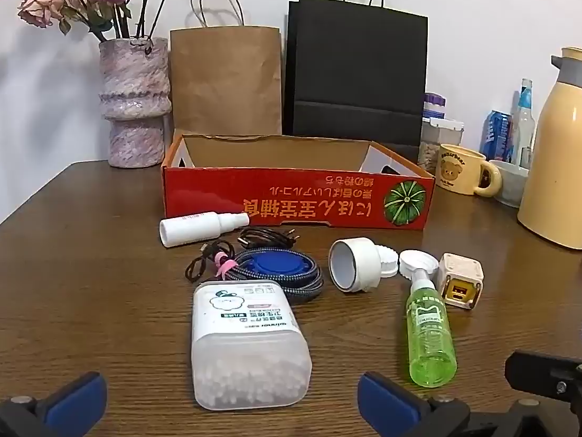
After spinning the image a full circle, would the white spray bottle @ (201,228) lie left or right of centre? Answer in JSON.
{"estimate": "left"}
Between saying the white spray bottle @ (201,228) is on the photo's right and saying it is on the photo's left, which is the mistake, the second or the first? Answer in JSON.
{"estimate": "the first"}
